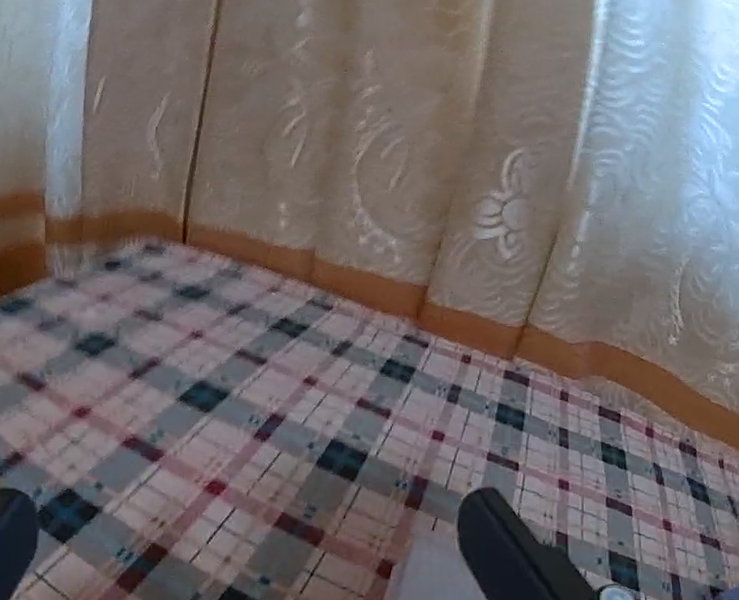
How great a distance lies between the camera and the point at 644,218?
0.348 meters

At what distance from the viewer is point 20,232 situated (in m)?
0.476

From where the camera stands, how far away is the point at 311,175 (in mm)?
403

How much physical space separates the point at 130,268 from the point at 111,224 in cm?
9.4

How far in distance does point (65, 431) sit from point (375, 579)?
15.9cm

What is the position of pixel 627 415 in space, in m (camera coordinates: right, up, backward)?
(0.217, -0.086, -0.372)

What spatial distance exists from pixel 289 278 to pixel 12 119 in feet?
1.140

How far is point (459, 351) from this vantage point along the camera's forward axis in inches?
15.46

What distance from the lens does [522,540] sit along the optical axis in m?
0.086

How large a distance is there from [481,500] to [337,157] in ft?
1.094

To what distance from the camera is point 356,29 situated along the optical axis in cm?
34.9

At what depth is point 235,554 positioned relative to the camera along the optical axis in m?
0.175

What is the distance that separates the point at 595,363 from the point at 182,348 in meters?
0.325

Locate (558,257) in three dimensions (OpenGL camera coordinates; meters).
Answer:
(0.144, 0.034, -0.364)

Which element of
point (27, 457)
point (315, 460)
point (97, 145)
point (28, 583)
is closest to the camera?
point (28, 583)

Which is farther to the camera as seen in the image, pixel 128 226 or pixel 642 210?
pixel 128 226

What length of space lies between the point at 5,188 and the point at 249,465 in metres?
0.454

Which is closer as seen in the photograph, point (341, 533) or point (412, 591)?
point (412, 591)

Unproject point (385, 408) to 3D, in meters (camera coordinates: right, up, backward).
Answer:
(0.010, -0.064, -0.299)

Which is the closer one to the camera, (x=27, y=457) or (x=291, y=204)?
(x=27, y=457)

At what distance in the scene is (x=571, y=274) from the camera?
36.6cm

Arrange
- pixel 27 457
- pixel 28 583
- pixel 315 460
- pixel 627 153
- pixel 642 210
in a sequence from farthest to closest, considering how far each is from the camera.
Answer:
pixel 642 210 → pixel 627 153 → pixel 315 460 → pixel 27 457 → pixel 28 583

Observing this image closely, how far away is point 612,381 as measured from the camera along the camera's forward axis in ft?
1.303
